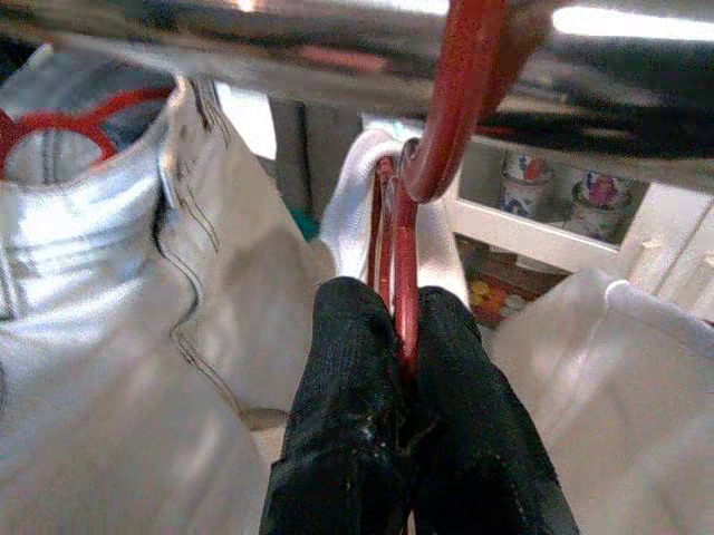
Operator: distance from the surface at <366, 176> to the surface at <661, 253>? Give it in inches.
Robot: 20.2 inches
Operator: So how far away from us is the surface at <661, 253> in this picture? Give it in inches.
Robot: 20.4 inches
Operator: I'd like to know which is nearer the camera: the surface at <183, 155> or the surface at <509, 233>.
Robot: the surface at <183, 155>
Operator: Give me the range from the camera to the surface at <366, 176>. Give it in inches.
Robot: 5.8 inches
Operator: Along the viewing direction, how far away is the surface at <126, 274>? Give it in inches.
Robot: 7.4 inches
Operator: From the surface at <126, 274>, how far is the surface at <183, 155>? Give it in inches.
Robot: 2.3 inches
